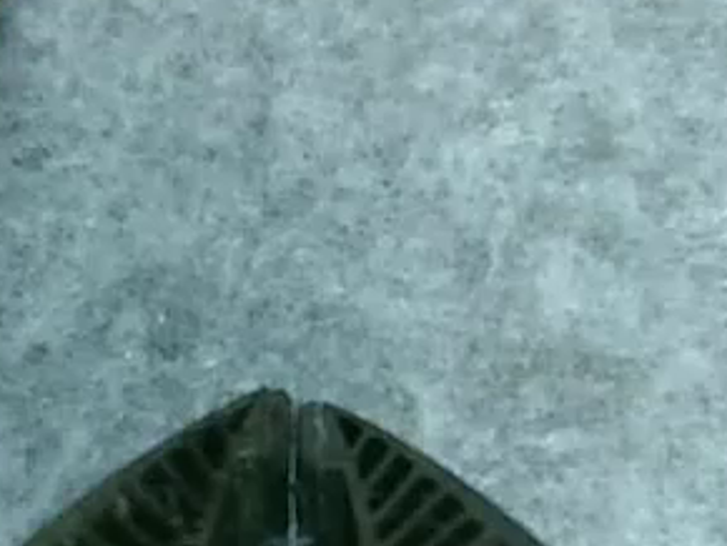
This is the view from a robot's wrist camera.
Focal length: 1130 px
Find the distance between pixel (437, 184) and the camera.
A: 14.4 centimetres
B: 24.5 centimetres
A
Do you think pixel (204, 499) or pixel (41, 116) is closer to the camera?
A: pixel (41, 116)
B: pixel (204, 499)
B
How much distance separates the camera from pixel (194, 311)?
A: 14.2 centimetres
B: 8.3 centimetres
C: 24.4 centimetres
A
Estimate depth: pixel (126, 321).
A: 14.2 centimetres
B: 68.6 centimetres
C: 31.2 centimetres
D: 6.5 centimetres
A
In this picture, how far from the camera is pixel (21, 71)?
A: 6.7 centimetres
B: 14.6 centimetres
C: 31.9 centimetres
D: 3.1 centimetres
B
